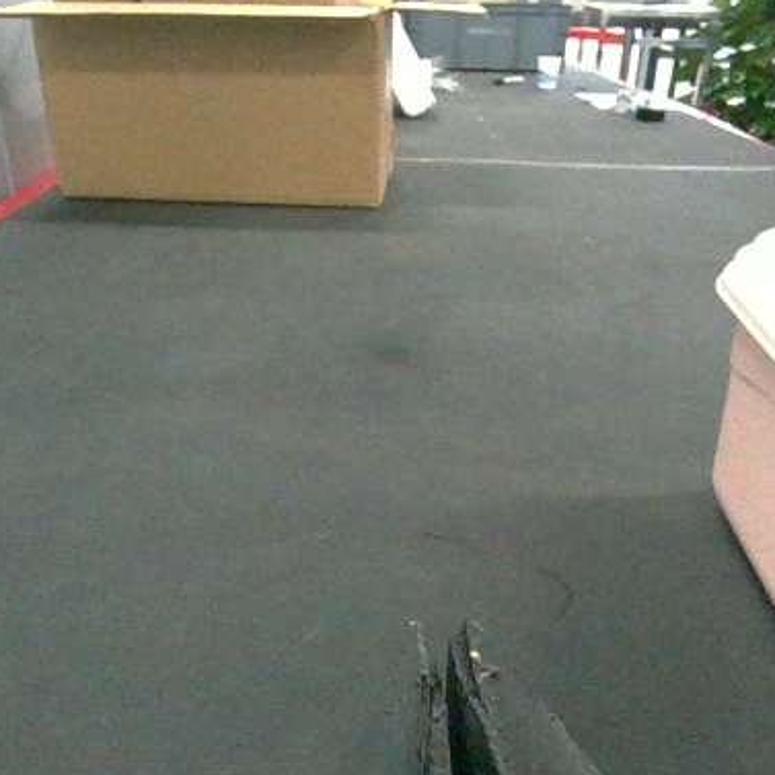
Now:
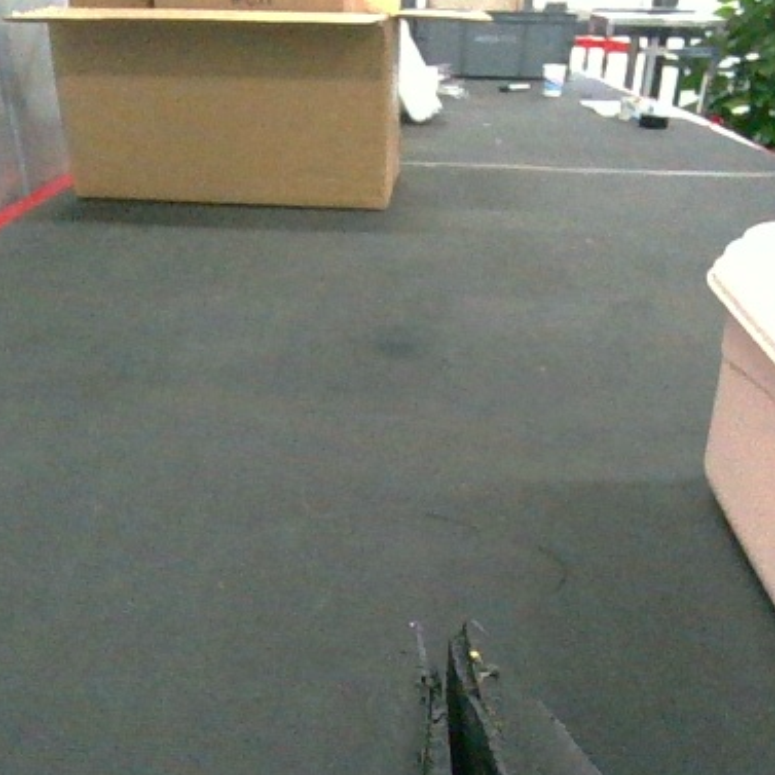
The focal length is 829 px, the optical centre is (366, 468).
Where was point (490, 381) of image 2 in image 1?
[487, 388]
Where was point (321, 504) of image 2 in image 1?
[314, 523]
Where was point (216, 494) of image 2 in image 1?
[204, 512]
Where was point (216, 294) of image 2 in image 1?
[206, 298]
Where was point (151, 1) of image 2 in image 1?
out of view
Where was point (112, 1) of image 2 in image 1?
out of view
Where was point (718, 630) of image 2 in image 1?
[729, 656]
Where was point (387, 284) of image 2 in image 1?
[381, 286]
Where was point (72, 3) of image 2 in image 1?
out of view
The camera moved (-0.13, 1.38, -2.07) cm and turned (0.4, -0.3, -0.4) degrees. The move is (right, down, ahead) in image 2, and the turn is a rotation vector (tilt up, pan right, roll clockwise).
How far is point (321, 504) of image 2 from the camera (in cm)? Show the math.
Same point in image 1: (314, 523)
Lens distortion: small
Without the rotation = (314, 523) rotated by (-0.4, 0.3, 0.4) degrees = (318, 528)
Disparity in y = 528 - 504 = 24 px
Pixels from centre = 528 - 468 = 60 px
Depth = (focal length * move down - pixels from centre * move ahead) / disparity = (829 * 1.38 - 60 * (-2.07)) / 24 = (1144.02 - (-124.2)) / 24 = 1268.22 / 24 = 52.8 cm
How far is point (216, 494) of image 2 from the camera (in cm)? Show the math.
Same point in image 1: (204, 512)
Lens distortion: small
Without the rotation = (204, 512) rotated by (-0.4, 0.3, 0.4) degrees = (208, 517)
Disparity in y = 517 - 494 = 23 px
Pixels from centre = 517 - 468 = 49 px
Depth = (focal length * move down - pixels from centre * move ahead) / disparity = (829 * 1.38 - 49 * (-2.07)) / 23 = (1144.02 - (-101.43)) / 23 = 1245.45 / 23 = 54.1 cm
